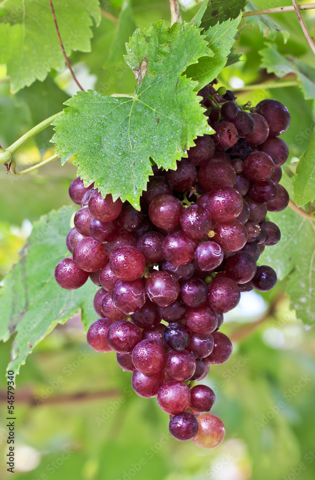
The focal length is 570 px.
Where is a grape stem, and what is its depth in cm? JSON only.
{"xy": [30, 168], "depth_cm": 36.7}
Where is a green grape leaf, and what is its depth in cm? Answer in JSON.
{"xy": [137, 116], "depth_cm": 33.4}
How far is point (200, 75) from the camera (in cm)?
33.2
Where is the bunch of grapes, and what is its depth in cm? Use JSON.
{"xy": [182, 258], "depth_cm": 31.3}
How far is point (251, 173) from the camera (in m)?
0.346
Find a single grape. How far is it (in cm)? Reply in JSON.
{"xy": [274, 116], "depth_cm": 36.5}
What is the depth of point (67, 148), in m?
0.331
